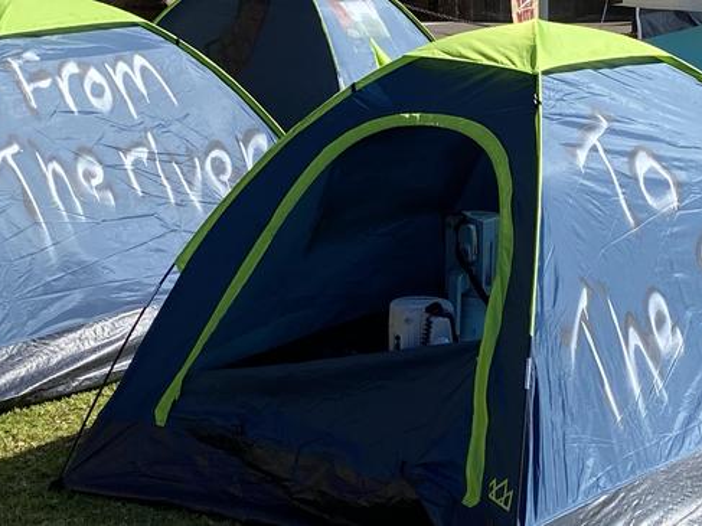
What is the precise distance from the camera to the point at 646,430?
169 inches

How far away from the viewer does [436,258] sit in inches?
216

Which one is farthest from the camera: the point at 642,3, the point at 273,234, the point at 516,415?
the point at 642,3

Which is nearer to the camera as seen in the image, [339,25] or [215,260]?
[215,260]

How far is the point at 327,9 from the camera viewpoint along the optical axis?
27.1 ft

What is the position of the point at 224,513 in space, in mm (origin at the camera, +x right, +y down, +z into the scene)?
(-375, 742, 4514)

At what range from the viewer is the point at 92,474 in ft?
15.7

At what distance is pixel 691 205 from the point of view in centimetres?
464

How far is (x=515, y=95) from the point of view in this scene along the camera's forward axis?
4.40 meters

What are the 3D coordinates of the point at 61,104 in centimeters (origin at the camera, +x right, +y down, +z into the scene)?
(-114, -62, 599)

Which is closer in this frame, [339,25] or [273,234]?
[273,234]

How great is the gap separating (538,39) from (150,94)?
217cm

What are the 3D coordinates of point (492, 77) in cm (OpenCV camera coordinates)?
(42, -55, 447)

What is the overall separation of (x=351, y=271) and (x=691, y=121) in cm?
128

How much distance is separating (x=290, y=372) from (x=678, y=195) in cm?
130

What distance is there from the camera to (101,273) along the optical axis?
5.92 meters

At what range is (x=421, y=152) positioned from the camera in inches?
206

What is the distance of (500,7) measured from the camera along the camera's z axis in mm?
20486

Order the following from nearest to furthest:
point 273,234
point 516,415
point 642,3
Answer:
1. point 516,415
2. point 273,234
3. point 642,3

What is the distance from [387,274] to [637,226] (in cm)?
121

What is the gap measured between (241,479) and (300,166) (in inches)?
38.8

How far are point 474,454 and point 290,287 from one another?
119 cm
